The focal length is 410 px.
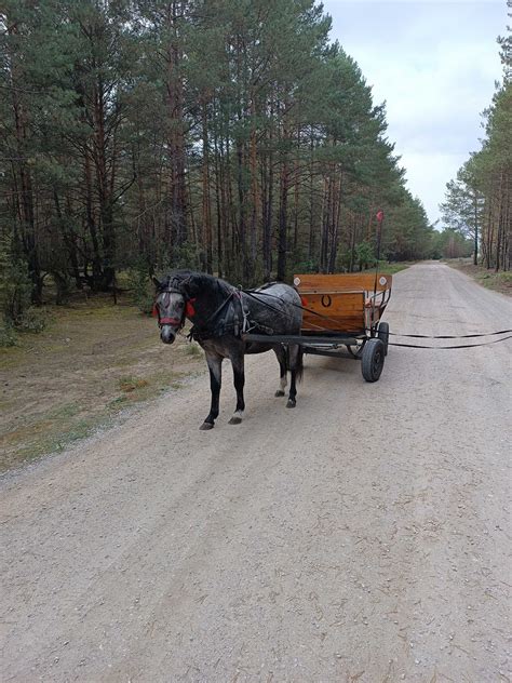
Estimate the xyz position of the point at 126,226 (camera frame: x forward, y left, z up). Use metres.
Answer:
(19.20, 6.03, 5.38)

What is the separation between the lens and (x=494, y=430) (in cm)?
453

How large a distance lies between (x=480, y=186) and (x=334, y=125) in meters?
24.4

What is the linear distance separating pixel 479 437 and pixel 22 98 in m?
13.9

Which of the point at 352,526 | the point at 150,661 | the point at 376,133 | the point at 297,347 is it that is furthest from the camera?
the point at 376,133

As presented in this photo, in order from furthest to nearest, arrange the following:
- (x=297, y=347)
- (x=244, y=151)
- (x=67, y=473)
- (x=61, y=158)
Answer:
1. (x=244, y=151)
2. (x=61, y=158)
3. (x=297, y=347)
4. (x=67, y=473)

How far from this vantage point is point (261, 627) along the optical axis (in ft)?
7.18

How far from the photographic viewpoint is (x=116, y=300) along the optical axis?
18031mm

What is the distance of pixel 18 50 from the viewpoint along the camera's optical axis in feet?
35.9

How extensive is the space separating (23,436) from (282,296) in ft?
12.6

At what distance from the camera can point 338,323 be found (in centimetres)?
688

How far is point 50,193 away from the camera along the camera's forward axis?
778 inches

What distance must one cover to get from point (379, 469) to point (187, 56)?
1712 centimetres

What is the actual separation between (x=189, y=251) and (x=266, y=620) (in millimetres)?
13316

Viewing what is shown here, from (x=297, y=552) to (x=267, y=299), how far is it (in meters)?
3.52

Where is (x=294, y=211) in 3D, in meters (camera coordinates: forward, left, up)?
(29.41, -2.74, 9.32)

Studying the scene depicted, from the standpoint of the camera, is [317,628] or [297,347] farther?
[297,347]

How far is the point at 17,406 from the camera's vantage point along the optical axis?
611 cm

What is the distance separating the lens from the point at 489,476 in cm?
360

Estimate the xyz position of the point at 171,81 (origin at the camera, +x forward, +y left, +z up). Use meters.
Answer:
(14.12, 2.92, 8.93)

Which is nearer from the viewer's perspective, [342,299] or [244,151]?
[342,299]

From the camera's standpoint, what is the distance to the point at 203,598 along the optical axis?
7.91 ft

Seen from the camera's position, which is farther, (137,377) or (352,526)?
(137,377)
